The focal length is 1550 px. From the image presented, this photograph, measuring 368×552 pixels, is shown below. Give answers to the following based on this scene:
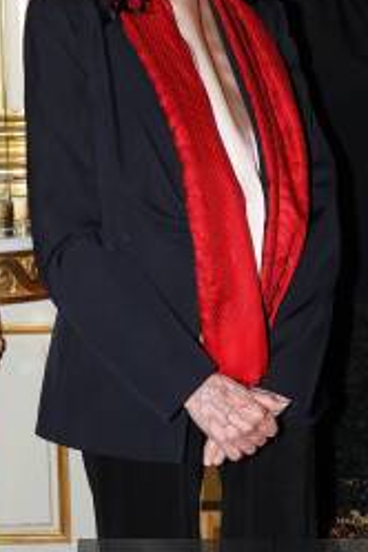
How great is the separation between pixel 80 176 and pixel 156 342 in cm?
23

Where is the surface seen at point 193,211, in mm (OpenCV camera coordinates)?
(12, -79, 1921)

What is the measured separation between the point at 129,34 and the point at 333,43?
648mm

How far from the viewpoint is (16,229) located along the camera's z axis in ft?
10.2

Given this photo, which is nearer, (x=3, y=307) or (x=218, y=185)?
(x=218, y=185)

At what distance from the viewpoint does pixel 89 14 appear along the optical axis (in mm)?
1974

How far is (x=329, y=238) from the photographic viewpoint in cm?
207

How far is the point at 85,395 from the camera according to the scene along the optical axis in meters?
2.00

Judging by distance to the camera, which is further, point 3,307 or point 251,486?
point 3,307

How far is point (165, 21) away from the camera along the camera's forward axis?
6.59ft

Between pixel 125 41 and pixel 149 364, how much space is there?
41 centimetres

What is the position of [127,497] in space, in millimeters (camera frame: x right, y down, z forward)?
(-73, 286, 1989)

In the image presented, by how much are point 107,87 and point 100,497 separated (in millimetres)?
530

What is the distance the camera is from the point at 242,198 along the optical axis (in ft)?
6.42

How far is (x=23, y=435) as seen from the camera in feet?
11.2

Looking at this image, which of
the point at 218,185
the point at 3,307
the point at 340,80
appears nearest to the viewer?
the point at 218,185

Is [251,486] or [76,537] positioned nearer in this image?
[251,486]

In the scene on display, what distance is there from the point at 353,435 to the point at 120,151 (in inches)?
32.8

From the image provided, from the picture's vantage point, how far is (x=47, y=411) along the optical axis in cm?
204

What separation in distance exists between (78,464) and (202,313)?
1550 millimetres

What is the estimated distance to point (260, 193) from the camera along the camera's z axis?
6.58 ft

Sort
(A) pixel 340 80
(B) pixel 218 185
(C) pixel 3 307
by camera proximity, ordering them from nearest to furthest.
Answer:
1. (B) pixel 218 185
2. (A) pixel 340 80
3. (C) pixel 3 307

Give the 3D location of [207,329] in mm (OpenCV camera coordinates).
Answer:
(29, 67, 1954)
